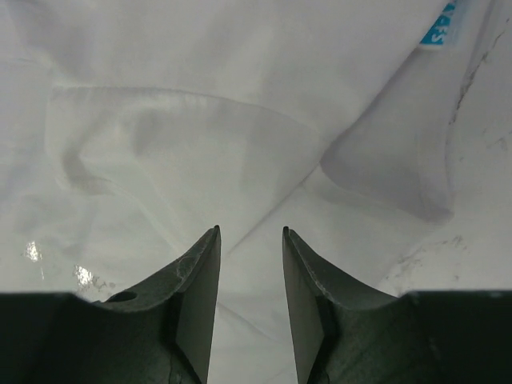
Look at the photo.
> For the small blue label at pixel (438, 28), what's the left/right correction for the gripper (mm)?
right: 84 mm
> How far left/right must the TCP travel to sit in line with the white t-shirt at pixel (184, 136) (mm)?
left: 44 mm
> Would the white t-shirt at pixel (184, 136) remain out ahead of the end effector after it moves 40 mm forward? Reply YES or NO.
YES
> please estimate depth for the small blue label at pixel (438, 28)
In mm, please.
approximately 138 mm
